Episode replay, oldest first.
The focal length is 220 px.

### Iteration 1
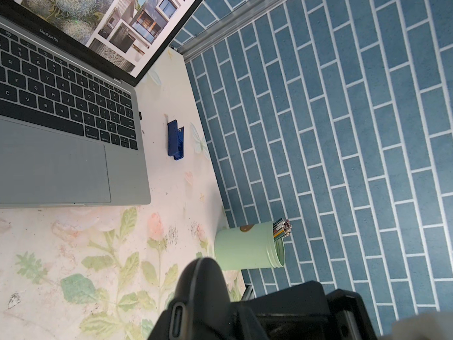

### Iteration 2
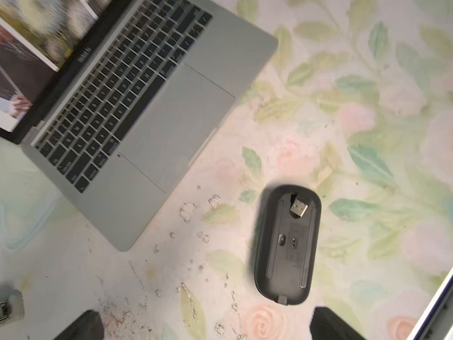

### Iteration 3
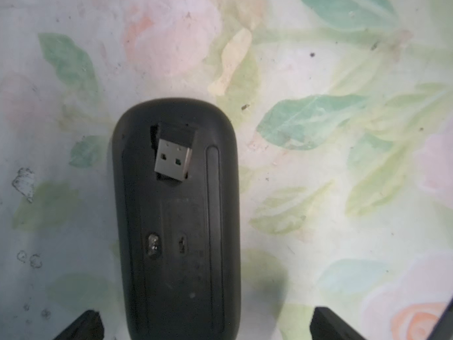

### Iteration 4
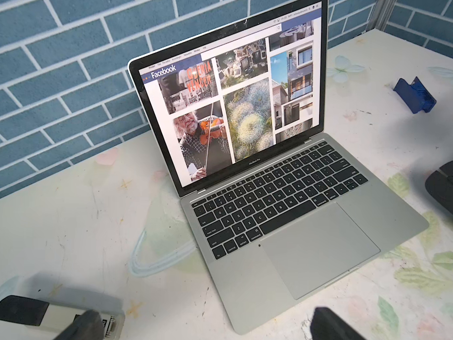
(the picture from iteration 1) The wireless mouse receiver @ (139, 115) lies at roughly 0.422 metres from the camera.
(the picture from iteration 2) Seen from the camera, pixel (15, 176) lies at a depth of 0.290 metres.
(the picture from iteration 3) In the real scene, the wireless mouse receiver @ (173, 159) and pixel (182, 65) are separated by 0.046 metres, point to point.
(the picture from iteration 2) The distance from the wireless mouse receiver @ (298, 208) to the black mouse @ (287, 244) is 0.037 metres.
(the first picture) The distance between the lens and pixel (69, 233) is 0.251 metres.
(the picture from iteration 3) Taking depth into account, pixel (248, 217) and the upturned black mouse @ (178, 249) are 0.040 metres apart.
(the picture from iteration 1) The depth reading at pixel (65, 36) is 0.300 metres.
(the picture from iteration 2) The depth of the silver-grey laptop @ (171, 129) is 0.279 metres.
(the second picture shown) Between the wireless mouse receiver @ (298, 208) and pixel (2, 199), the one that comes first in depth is the wireless mouse receiver @ (298, 208).
